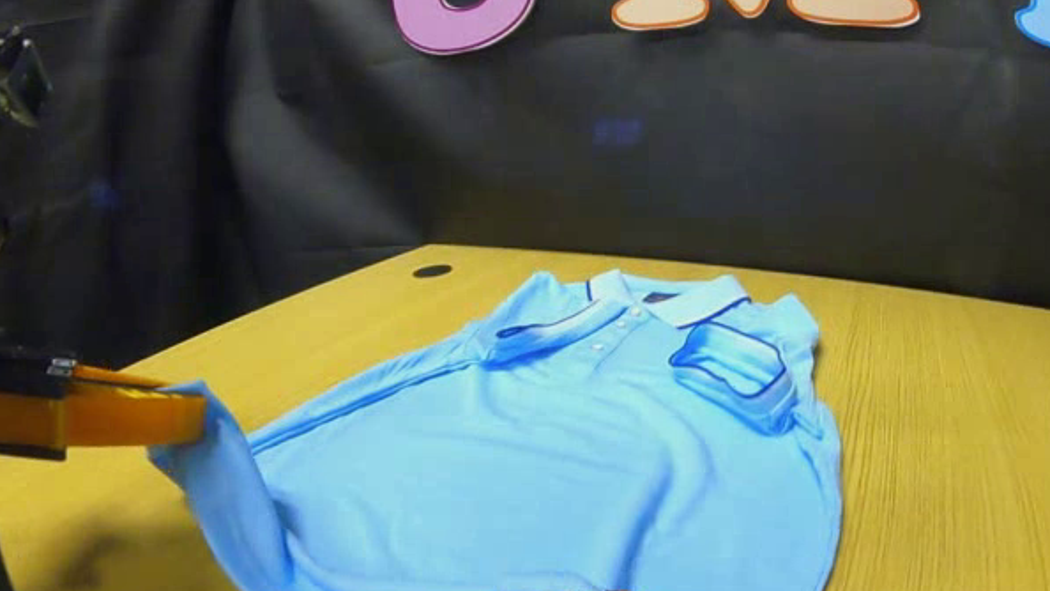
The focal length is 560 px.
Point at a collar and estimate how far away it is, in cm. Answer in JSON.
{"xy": [706, 298], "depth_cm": 55.6}
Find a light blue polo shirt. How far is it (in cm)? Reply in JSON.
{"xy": [580, 453], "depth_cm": 34.1}
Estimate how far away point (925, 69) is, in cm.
47.9
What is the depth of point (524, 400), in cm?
40.5
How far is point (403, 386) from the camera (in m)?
0.428
